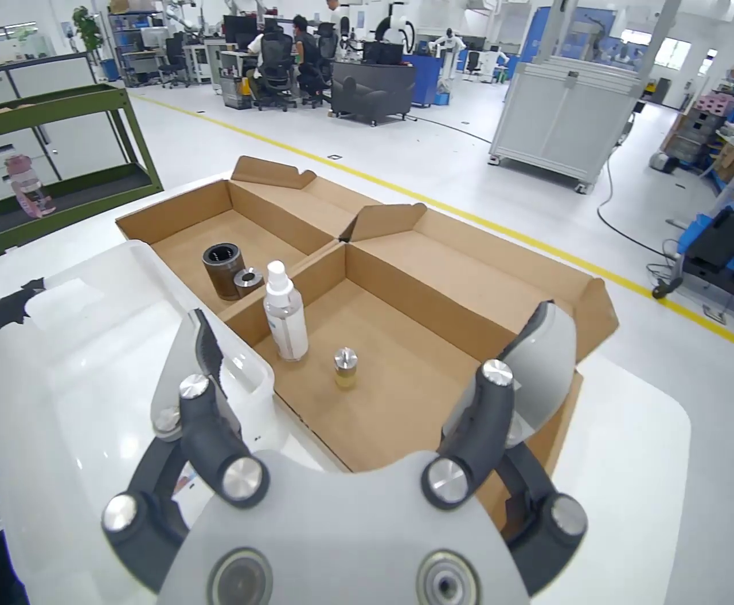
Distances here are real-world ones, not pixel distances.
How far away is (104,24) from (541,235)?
6865mm

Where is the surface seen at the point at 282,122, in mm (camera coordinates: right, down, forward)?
(-909, -2067, 3310)

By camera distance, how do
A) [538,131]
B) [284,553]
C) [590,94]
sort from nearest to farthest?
[284,553]
[590,94]
[538,131]

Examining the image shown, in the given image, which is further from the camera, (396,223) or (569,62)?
(569,62)

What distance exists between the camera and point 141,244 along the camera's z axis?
13.72 inches

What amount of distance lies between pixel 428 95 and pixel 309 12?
2.767 metres

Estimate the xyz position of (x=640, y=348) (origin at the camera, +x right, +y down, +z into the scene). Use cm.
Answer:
(122.7, 24.4, 108.4)

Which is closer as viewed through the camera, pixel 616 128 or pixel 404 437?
pixel 404 437

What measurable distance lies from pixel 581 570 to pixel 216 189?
0.730 m

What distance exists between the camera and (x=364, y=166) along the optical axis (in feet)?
7.893

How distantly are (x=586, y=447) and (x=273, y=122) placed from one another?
3.953 meters

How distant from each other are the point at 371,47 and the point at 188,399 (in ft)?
13.086

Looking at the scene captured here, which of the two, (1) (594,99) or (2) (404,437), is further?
(1) (594,99)

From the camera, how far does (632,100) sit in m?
1.601

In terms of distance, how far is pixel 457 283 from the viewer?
373 mm

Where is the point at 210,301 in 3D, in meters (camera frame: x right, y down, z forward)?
(-0.216, 0.014, 0.404)

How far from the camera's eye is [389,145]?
2851 mm

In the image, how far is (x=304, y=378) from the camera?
323mm

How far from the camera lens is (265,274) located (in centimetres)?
44.6

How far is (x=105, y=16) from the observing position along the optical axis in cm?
376.2

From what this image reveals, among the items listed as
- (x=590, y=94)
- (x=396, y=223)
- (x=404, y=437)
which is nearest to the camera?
(x=404, y=437)

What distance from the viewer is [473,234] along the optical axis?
51.1 centimetres

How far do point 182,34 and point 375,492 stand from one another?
6.584m
